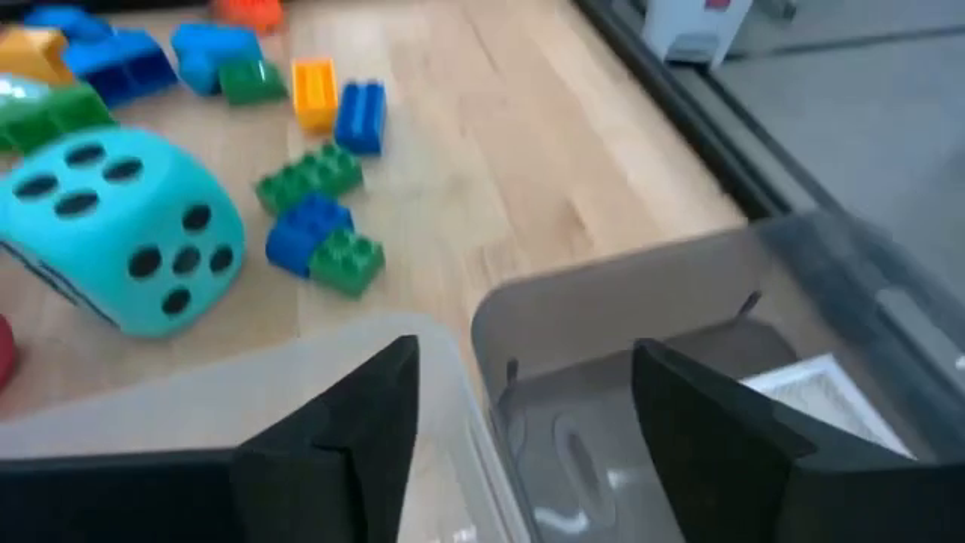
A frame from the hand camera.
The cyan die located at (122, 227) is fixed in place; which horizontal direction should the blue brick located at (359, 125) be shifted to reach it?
left

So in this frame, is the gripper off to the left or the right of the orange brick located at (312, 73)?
right

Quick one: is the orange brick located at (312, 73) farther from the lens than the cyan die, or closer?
farther

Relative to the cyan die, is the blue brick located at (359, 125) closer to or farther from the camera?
farther

